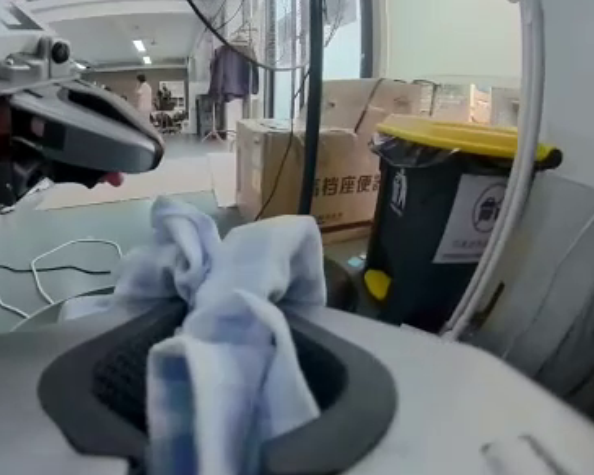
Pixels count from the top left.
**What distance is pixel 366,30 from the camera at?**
118.0 centimetres

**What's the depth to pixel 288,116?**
233.3 centimetres

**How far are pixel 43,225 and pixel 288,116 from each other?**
228.7 centimetres

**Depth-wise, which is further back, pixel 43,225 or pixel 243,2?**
pixel 243,2

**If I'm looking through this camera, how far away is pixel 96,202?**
113.3 centimetres

